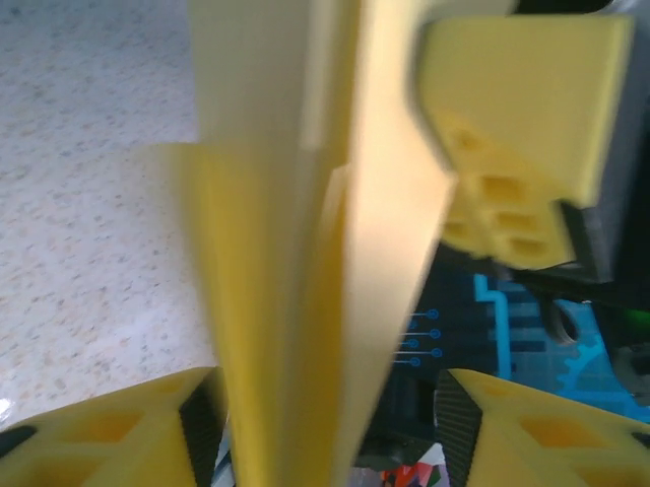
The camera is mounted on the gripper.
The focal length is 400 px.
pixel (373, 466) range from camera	34.1cm.
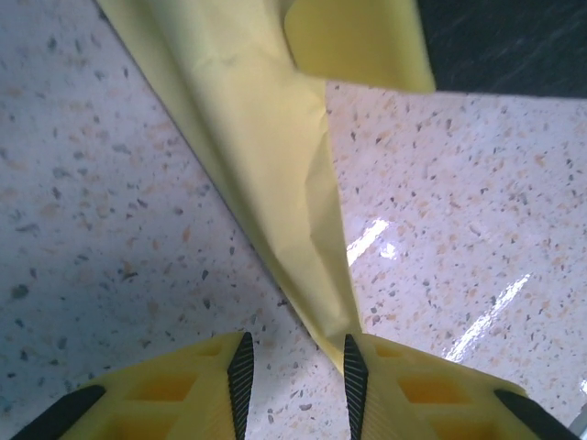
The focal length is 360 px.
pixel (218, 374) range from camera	6.8cm.
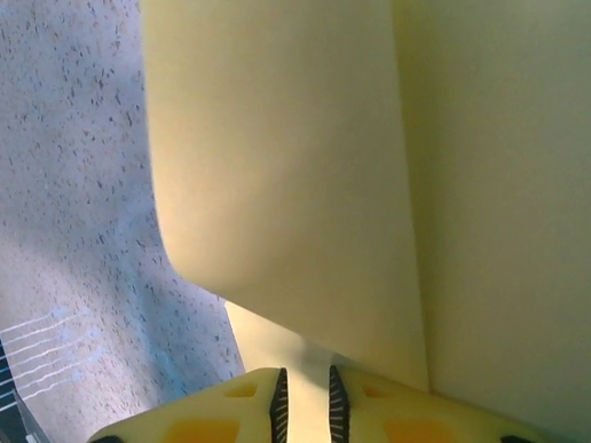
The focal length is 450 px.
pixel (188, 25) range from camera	9.4cm.
